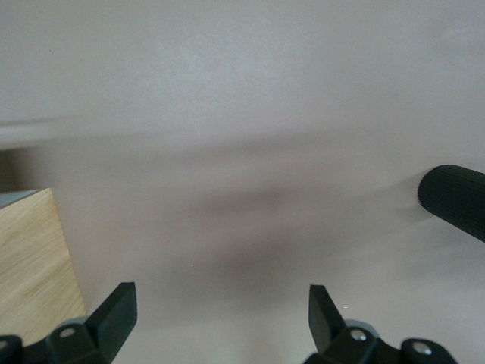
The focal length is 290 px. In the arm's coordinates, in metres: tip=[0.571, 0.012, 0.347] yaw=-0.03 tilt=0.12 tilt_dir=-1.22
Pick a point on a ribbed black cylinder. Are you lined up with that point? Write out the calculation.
Ribbed black cylinder: pixel (455, 199)
Going straight down, the gripper lands at: (226, 170)
Error right in the picture ≈ 0.354 m
Error up in the picture ≈ -0.036 m
Picture right, in the arm's axes = (cos(yaw), sin(yaw)) = (cos(-0.03), sin(-0.03)) = (1.000, -0.030)
Picture up, in the arm's axes = (-sin(yaw), cos(yaw)) = (0.030, 1.000)
Move = error right × picture right + error up × picture up = 0.354 × (1.000, -0.030) + (-0.036) × (0.030, 1.000) = (0.353, -0.047) m
New position = tip + move = (0.571, 0.012) + (0.353, -0.047) = (0.924, -0.035) m
Distance to move = √(0.353² + (-0.047)²) = 0.356 m
Lined up (within 0.02 m)? 0.356 ≥ 0.02, so no
